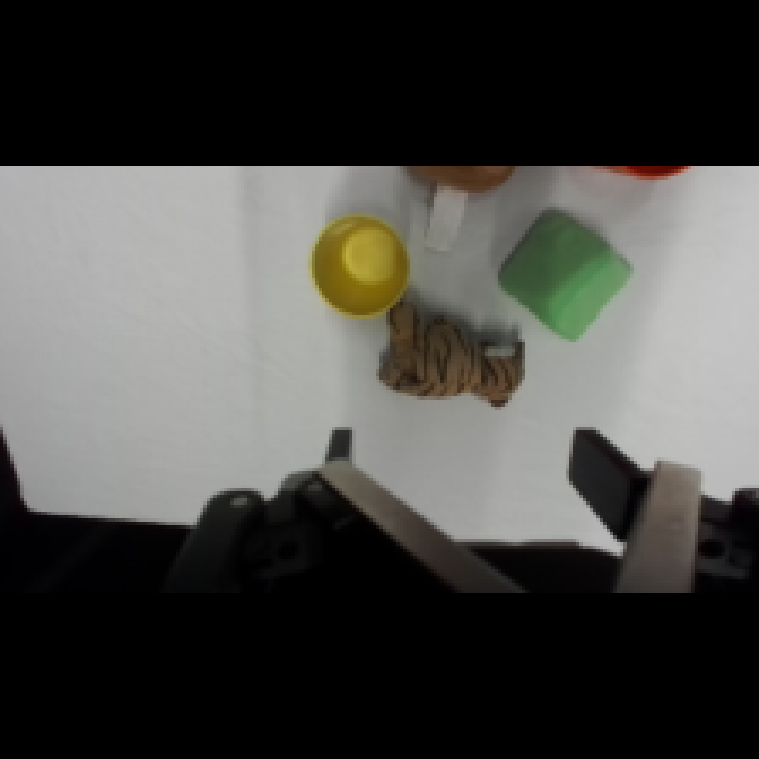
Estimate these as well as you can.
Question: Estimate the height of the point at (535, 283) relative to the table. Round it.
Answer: Approximately 0.03 m

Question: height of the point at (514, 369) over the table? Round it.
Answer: Approximately 0.05 m

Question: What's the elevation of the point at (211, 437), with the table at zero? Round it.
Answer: Approximately 0.00 m

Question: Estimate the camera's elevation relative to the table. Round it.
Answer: Approximately 0.41 m

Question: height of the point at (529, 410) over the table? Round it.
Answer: Approximately 0.00 m

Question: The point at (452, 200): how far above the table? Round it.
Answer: Approximately 0.03 m

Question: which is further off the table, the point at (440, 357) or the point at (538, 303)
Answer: The point at (440, 357)

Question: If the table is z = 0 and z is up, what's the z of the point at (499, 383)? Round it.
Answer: Approximately 0.06 m

